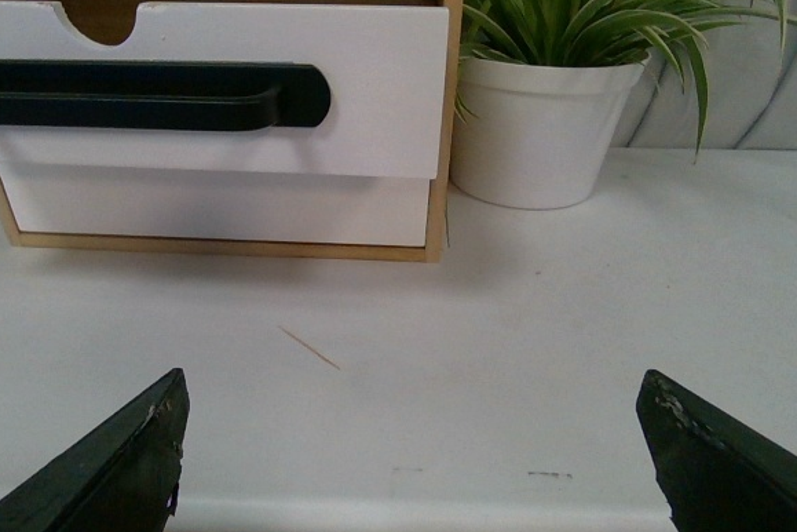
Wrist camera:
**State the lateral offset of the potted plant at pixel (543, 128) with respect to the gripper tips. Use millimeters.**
148 mm to the right.

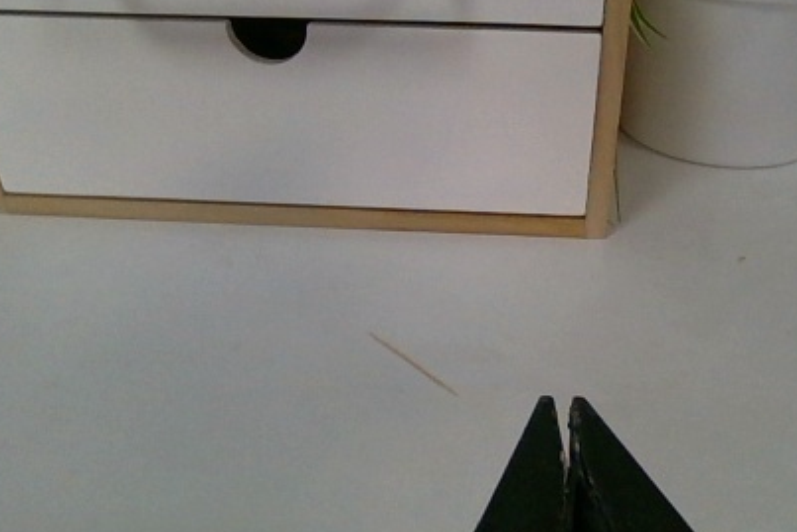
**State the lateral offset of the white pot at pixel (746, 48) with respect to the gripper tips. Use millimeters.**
149 mm to the right.

